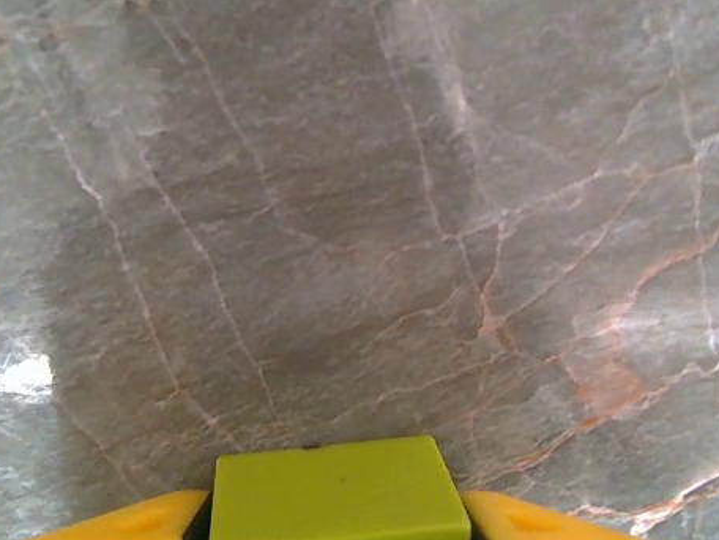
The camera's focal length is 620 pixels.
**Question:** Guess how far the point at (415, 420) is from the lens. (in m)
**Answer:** 0.090 m

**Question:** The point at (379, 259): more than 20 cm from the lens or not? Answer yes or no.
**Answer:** no

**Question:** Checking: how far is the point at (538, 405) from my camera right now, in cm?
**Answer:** 9.3 cm

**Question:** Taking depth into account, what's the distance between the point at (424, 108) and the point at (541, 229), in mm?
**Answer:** 23 mm

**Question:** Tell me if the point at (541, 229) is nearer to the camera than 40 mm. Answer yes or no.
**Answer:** no

